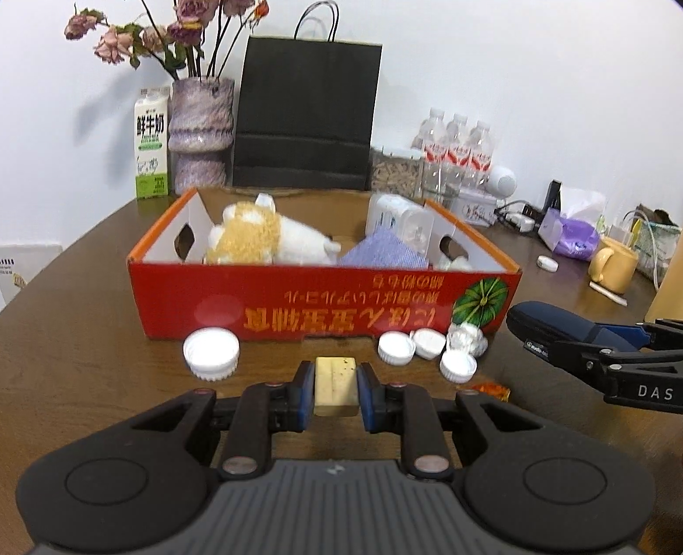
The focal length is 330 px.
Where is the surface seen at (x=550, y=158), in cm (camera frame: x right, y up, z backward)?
(58.1, 33.6, -73.4)

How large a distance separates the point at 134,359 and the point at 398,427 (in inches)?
8.50

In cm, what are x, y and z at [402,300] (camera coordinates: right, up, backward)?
(4.8, -1.8, -25.3)

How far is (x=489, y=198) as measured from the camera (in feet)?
2.10

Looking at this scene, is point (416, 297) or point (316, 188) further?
point (316, 188)

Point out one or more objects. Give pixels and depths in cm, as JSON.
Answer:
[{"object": "lilac striped cloth", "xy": [383, 252], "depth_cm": 34.7}, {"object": "small cream-yellow rectangular block", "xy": [334, 383], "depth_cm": 13.4}, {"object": "brown wooden table", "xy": [77, 346], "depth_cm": 20.9}, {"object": "crumpled white wad", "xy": [466, 338], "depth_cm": 26.0}]

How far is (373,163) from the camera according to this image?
2.003 ft

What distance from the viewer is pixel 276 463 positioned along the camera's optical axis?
59 millimetres

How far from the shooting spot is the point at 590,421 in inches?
7.83

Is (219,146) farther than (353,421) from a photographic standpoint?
Yes

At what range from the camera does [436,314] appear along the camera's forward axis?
269 millimetres

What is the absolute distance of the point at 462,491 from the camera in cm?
5.0

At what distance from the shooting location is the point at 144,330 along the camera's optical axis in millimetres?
228

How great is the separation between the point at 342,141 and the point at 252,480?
1.976 ft

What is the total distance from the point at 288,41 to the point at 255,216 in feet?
1.41

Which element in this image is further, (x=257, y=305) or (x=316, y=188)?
(x=316, y=188)

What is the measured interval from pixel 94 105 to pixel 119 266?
22.46 inches

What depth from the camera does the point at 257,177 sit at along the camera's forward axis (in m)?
0.59
